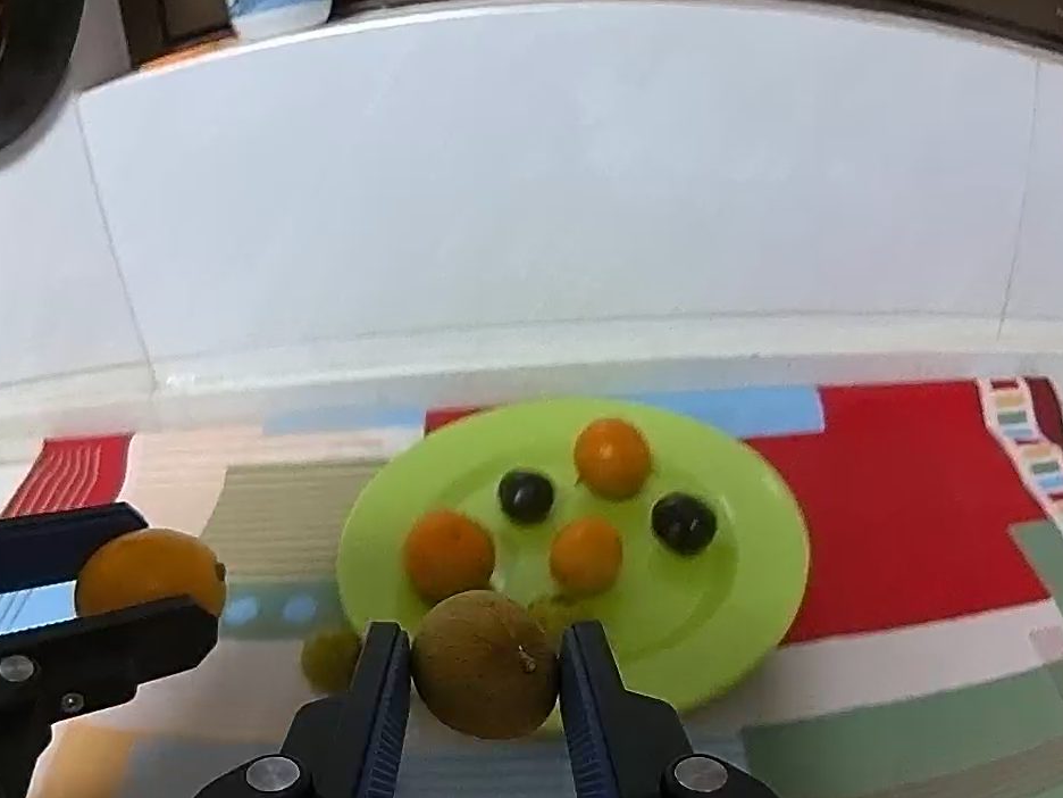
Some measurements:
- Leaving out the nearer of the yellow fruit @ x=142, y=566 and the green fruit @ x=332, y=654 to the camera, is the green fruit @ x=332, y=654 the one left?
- yes
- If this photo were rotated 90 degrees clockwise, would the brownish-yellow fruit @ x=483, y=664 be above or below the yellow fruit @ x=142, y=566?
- below
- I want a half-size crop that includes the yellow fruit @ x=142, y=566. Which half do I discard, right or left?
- right
